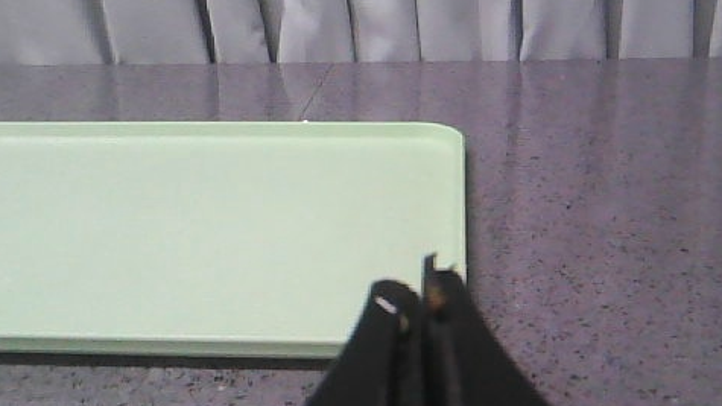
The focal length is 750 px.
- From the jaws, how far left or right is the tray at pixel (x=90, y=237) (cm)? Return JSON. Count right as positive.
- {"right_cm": -17.1}
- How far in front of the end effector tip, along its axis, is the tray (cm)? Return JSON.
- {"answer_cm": 25.3}
